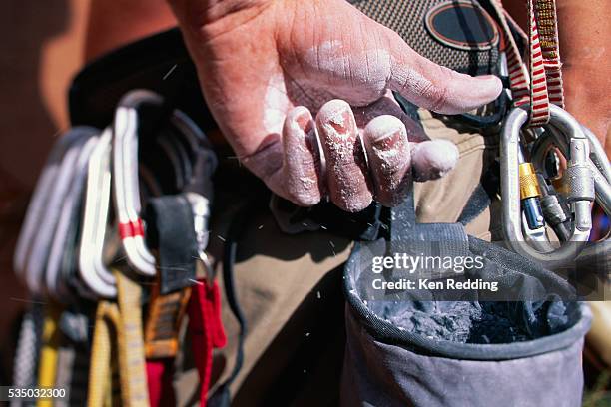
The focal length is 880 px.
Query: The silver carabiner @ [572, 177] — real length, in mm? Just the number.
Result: 103
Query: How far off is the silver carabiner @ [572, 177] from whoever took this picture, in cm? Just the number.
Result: 54.6
